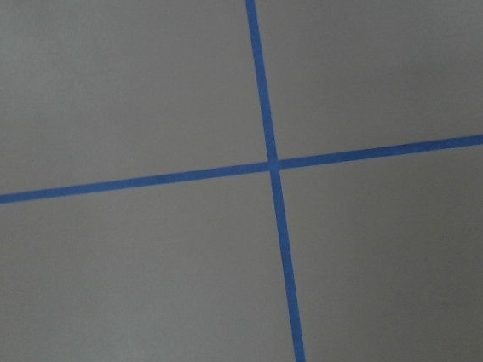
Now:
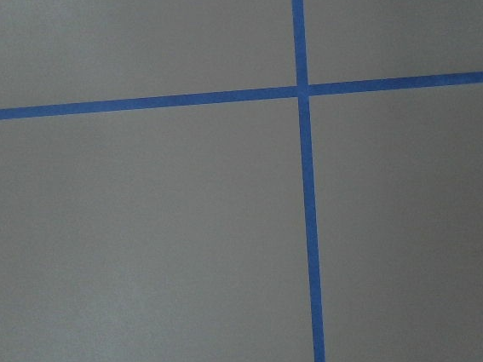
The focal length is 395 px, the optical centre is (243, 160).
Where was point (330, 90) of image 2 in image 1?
[297, 164]
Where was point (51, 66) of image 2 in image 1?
[54, 155]
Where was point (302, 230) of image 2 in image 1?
[282, 290]
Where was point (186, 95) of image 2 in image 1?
[171, 175]
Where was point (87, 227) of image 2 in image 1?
[90, 297]
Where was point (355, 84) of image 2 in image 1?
[319, 157]
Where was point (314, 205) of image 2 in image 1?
[291, 267]
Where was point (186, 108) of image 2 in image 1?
[172, 186]
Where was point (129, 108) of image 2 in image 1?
[122, 188]
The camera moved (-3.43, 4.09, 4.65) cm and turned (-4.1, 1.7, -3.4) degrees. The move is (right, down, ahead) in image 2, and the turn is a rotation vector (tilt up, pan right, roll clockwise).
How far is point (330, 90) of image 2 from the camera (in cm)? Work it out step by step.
Same point in image 1: (297, 164)
Lens distortion: small
Corrected for the turn = (297, 164) rotated by (4.1, -1.7, 3.4) degrees = (286, 139)
Shift in y = 139 - 90 = 49 px
Pixels from centre = 139 - 160 = -21 px
Depth = (focal length × move down - pixels from centre × move ahead) / shift = (395 × 4.09 - (-21) × 4.65) / 49 = (1615.55 - (-97.65)) / 49 = 1713.2 / 49 = 35.0 cm
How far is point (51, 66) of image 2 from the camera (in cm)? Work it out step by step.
Same point in image 1: (54, 155)
Lens distortion: small
Corrected for the turn = (54, 155) rotated by (4.1, -1.7, 3.4) degrees = (40, 115)
Shift in y = 115 - 66 = 49 px
Pixels from centre = 115 - 160 = -45 px
Depth = (focal length × move down - pixels from centre × move ahead) / shift = (395 × 4.09 - (-45) × 4.65) / 49 = (1615.55 - (-209.25)) / 49 = 1824.8 / 49 = 37.2 cm
